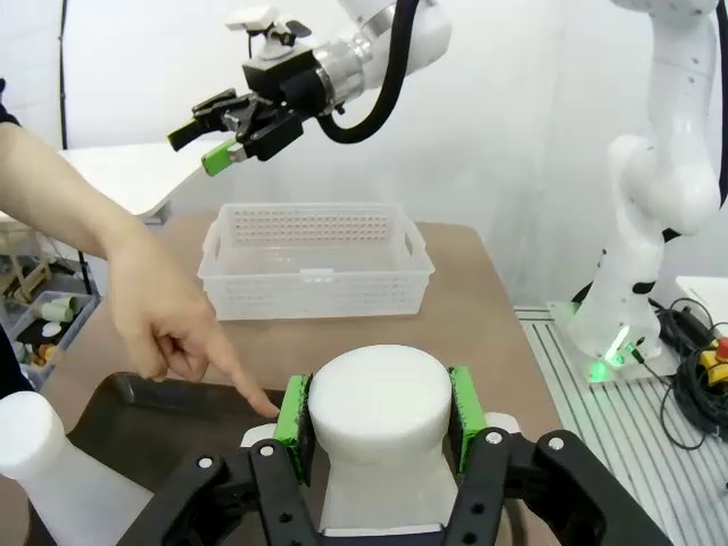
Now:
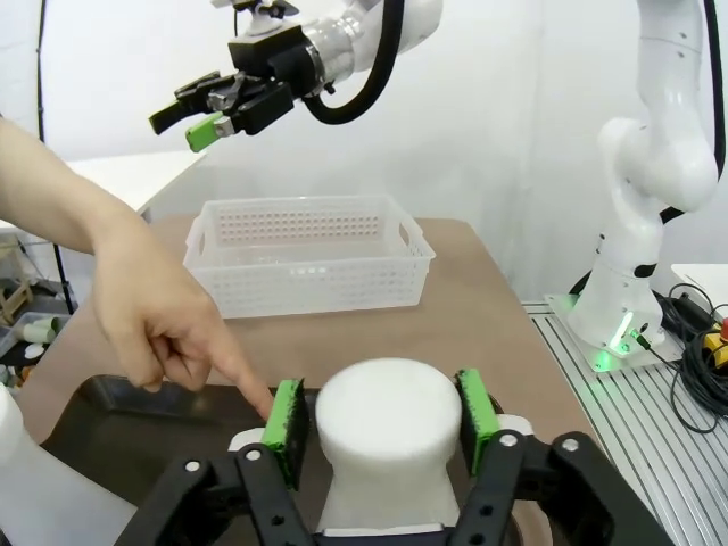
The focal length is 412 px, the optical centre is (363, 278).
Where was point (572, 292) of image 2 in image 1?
[575, 300]
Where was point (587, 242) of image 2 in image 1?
[595, 249]
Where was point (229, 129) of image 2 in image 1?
[242, 155]
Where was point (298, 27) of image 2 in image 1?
[309, 52]
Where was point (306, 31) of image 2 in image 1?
[317, 54]
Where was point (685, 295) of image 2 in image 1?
[687, 309]
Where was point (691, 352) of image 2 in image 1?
[685, 368]
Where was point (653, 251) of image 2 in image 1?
[652, 270]
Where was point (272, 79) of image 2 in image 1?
[283, 103]
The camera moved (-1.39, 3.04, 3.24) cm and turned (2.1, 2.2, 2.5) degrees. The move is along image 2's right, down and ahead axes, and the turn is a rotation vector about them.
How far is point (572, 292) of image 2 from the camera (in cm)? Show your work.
Match in image 1: (575, 300)
Lens distortion: too large to triangulate
Depth ~ 82.3 cm
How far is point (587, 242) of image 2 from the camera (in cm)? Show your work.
Match in image 1: (595, 249)
Lens distortion: too large to triangulate
Depth ~ 153.9 cm
